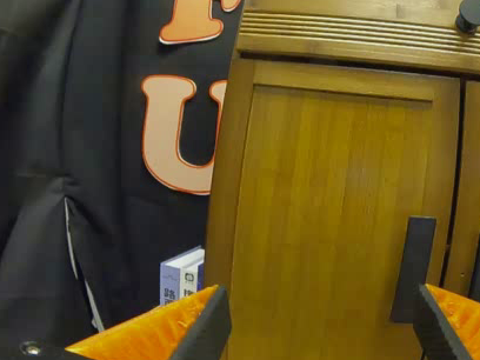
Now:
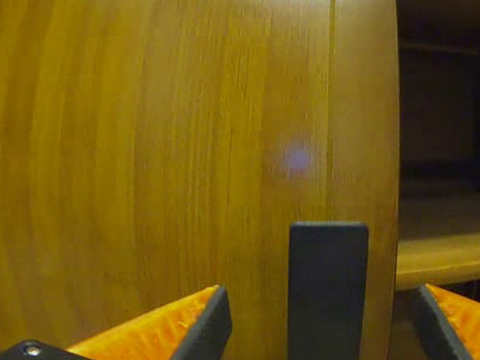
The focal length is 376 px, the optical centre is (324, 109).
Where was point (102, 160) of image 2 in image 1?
[332, 192]
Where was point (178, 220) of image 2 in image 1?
[362, 217]
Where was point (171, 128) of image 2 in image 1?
[363, 180]
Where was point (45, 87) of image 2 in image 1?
[302, 160]
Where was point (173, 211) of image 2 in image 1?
[361, 213]
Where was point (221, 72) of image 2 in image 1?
[385, 158]
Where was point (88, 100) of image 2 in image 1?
[326, 167]
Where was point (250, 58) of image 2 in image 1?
[396, 152]
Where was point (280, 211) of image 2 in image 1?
[404, 214]
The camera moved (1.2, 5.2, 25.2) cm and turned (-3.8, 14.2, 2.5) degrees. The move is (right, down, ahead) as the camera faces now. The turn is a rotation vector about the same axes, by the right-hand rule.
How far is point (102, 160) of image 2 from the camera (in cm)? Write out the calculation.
Match in image 1: (332, 192)
Lens distortion: too large to triangulate
Depth ≈ 14.9 cm
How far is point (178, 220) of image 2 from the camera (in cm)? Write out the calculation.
Match in image 1: (362, 217)
Lens distortion: too large to triangulate
Depth ≈ 15.2 cm
